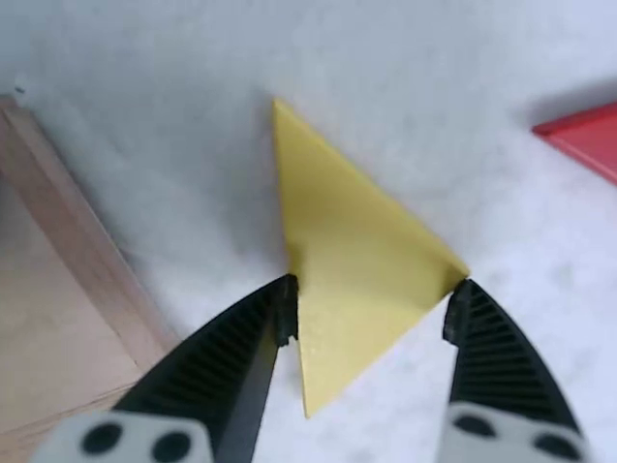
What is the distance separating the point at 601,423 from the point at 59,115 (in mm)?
192

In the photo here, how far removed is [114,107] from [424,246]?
86 mm

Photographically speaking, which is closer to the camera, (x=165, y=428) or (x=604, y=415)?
(x=165, y=428)

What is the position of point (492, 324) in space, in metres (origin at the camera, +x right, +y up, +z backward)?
(0.044, -0.022, -0.103)

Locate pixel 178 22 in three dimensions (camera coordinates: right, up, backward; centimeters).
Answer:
(-2.9, 4.7, -9.9)

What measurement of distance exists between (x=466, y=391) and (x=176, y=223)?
8.0 centimetres

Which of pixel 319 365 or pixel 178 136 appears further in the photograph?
pixel 319 365

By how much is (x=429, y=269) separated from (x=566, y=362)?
0.197ft

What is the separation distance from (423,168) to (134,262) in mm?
82

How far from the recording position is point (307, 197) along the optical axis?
0.371ft

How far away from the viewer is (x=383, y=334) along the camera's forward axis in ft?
0.429

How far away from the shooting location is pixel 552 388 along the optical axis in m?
0.084

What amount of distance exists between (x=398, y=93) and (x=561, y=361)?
10.1cm

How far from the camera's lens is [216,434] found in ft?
0.256

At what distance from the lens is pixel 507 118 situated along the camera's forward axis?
0.360ft

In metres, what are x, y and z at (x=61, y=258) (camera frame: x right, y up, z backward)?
(-0.063, -0.007, -0.113)

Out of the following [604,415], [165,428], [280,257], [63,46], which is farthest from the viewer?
[604,415]

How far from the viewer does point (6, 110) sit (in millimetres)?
100

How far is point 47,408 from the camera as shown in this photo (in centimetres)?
13.8

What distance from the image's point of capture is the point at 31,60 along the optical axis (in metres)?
0.101

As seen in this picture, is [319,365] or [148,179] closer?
[148,179]

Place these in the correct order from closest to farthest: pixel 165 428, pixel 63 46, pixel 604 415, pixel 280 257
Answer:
pixel 165 428
pixel 63 46
pixel 280 257
pixel 604 415

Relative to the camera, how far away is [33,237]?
0.116 m
